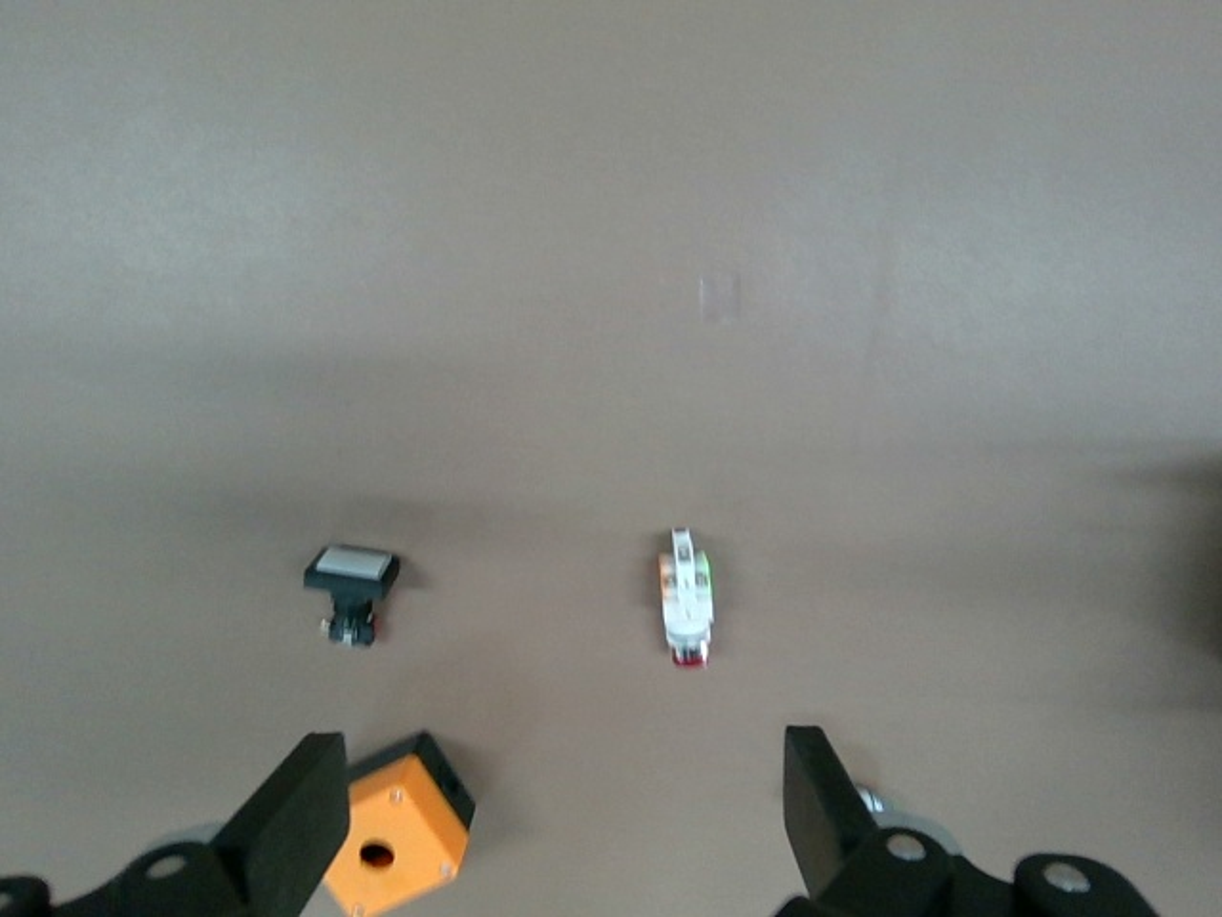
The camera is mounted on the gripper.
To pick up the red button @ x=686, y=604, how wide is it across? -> about 3.1cm
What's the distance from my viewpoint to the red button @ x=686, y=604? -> about 44.4cm
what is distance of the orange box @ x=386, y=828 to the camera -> about 44.6cm
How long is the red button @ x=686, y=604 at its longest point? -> about 8.4cm
